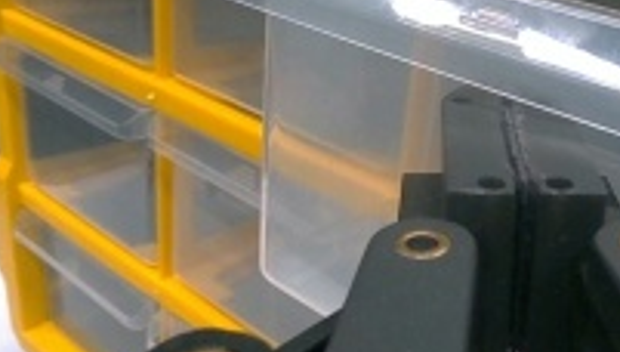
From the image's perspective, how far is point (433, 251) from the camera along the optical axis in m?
0.07

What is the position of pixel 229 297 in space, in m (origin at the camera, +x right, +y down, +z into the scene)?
(-0.031, 0.050, 0.296)

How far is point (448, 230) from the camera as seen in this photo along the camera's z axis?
0.249 ft

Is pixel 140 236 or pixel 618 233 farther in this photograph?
pixel 140 236

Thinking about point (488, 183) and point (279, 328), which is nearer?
point (488, 183)

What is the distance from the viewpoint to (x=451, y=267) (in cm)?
7.0

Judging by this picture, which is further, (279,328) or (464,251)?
(279,328)

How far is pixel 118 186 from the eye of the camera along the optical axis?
33.2cm

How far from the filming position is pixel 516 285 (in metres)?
0.09

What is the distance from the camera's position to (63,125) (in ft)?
1.16

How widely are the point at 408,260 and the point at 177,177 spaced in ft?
0.76

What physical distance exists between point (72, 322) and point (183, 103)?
0.653ft

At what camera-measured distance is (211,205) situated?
286 millimetres

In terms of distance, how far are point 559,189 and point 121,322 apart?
295 mm

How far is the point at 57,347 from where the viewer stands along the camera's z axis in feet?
1.39

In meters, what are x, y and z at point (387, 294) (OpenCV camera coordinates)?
(0.008, 0.012, 0.067)

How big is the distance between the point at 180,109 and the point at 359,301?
217mm
